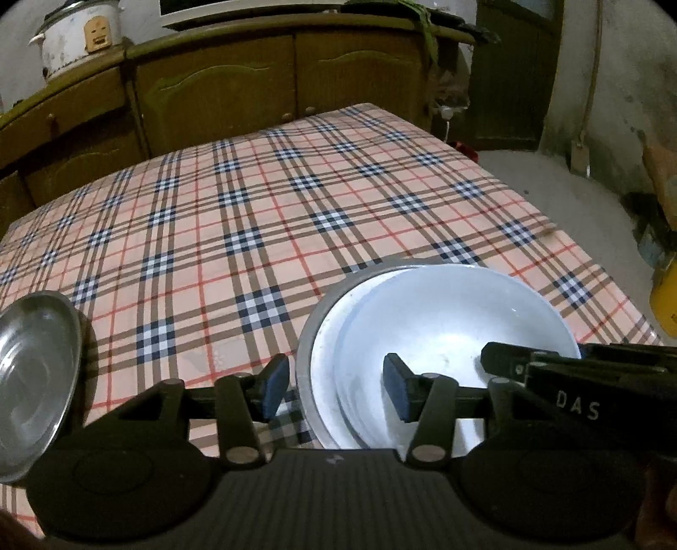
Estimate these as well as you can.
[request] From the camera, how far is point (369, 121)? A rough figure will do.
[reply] The depth is 605 mm.
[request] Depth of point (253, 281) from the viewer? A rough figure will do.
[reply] Somewhere near 286 mm.
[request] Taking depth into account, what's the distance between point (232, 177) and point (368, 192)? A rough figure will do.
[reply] It's about 203 mm.
